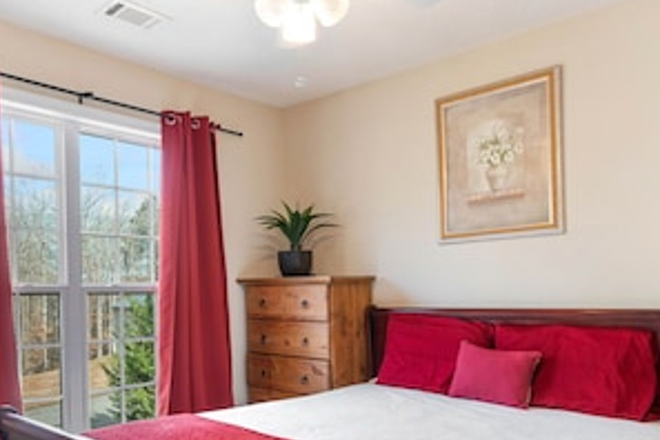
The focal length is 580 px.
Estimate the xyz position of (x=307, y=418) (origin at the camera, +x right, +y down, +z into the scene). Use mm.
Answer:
(-105, 876, 2468)

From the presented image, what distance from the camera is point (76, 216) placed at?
124 inches

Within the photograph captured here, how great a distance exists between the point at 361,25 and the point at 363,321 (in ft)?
5.59

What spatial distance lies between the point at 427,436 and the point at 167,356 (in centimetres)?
174

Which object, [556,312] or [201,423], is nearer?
[201,423]

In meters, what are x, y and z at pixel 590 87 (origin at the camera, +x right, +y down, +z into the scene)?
(1.27, -0.63, 3.13)

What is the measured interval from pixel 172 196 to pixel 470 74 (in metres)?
1.86

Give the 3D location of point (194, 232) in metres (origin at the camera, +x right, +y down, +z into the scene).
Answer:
(-0.84, 0.09, 3.52)

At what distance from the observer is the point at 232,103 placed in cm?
409

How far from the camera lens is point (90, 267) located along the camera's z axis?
3.22 metres

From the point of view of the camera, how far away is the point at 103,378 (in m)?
3.18

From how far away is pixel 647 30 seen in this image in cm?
300

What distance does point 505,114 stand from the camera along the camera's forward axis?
133 inches

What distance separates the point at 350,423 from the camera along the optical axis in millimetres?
2399

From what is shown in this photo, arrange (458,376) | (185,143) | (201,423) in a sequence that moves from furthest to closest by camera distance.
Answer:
1. (185,143)
2. (458,376)
3. (201,423)

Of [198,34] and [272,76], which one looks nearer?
[198,34]

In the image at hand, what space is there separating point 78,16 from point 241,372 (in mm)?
2303

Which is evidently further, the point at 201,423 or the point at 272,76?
the point at 272,76

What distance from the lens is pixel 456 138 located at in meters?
3.54

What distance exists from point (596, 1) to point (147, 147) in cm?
253

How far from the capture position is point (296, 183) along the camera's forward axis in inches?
171

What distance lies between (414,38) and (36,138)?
2107mm

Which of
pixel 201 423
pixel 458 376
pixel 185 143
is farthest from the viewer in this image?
pixel 185 143
